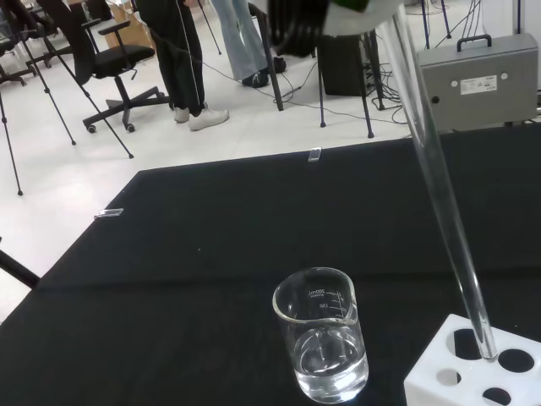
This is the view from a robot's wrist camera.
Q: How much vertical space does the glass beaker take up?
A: roughly 0.098 m
